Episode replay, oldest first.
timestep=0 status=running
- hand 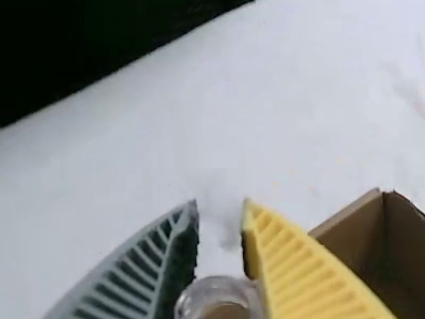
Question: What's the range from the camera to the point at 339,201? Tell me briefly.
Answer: About 21.9 cm from the camera.

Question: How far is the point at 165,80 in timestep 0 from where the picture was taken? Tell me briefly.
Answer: That's 28.8 cm.

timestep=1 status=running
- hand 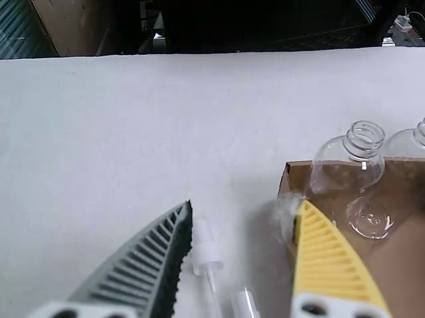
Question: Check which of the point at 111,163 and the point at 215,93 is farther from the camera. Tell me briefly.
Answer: The point at 215,93 lies farther out.

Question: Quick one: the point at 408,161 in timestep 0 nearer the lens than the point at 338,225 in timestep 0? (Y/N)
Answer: N

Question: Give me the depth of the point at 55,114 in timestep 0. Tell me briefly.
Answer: It's about 28.6 cm away.

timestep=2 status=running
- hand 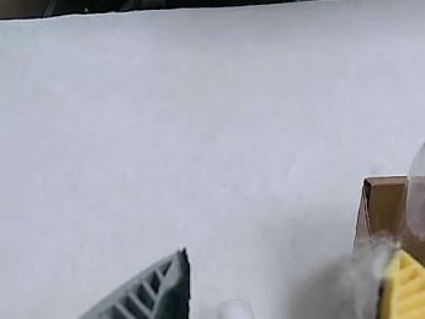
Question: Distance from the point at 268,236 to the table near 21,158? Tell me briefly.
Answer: Looks like 13.6 cm.

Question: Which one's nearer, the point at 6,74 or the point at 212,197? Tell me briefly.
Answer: Pretty sure it's the point at 212,197.

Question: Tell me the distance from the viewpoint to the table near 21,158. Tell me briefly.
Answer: I'd estimate 29.5 cm.

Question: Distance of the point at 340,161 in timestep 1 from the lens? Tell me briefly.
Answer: I'd estimate 17.0 cm.

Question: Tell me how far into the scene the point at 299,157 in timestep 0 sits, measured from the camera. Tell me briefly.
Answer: The camera is 23.7 cm from the point at 299,157 in timestep 0.

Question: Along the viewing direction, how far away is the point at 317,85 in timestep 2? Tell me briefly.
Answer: Looks like 32.2 cm.

